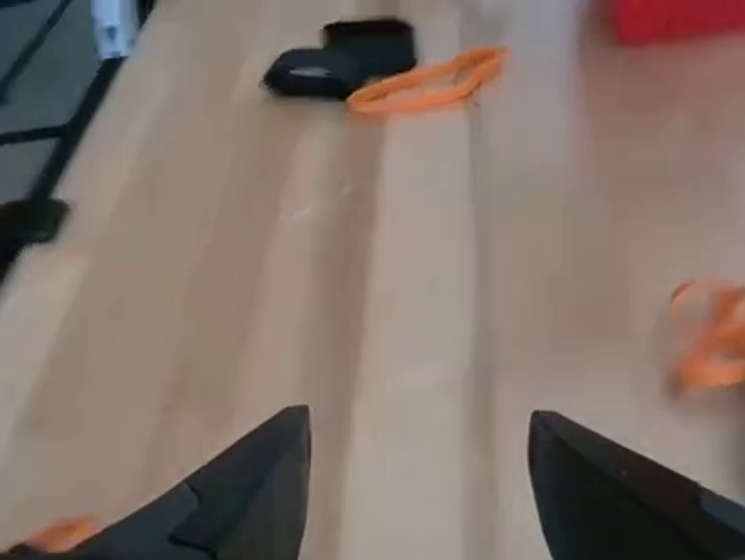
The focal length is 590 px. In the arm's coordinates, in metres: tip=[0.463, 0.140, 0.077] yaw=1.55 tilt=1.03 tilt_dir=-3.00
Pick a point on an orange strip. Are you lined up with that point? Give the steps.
Orange strip: at (482, 62)
Spot straight below the gripper: (478, 552)
Offset right in the picture ≈ 0.029 m
Offset up in the picture ≈ 0.238 m
Picture right, in the arm's axes = (cos(yaw), sin(yaw)) = (cos(1.55), sin(1.55)) = (0.021, 1.000)
Picture up, in the arm's axes = (-sin(yaw), cos(yaw)) = (-1.000, 0.021)
Move = offset right × picture right + offset up × picture up = 0.029 × (0.021, 1.000) + 0.238 × (-1.000, 0.021) = (-0.237, 0.034) m
New position = tip + move = (0.463, 0.140) + (-0.237, 0.034) = (0.226, 0.174) m
Length of the move = √((-0.237)² + 0.034²) = 0.239 m
Lined up (within 0.02 m)? 0.239 ≥ 0.02, so no
